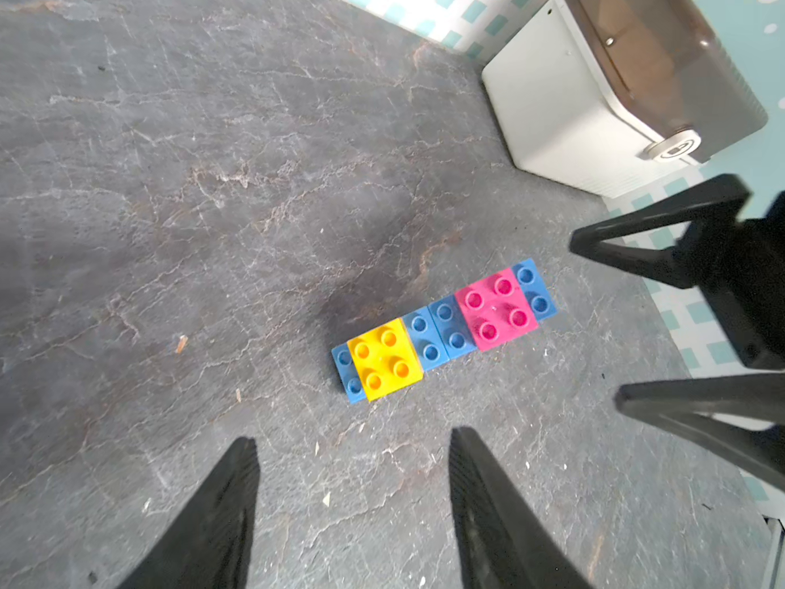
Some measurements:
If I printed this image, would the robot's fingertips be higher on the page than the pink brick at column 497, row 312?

No.

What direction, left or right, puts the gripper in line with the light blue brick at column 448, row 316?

right

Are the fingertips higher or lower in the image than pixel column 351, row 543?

Higher.

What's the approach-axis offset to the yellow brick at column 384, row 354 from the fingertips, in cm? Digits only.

10.2

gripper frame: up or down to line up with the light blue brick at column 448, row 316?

down

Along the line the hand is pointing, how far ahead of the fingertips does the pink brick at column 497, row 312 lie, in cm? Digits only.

10.2

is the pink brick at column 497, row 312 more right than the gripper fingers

Yes.

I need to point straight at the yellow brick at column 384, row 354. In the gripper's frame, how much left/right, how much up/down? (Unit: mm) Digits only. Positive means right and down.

[20, 60]

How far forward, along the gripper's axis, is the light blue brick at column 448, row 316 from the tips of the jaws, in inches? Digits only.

4.4

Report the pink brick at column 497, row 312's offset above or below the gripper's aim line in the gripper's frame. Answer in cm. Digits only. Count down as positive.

3.3

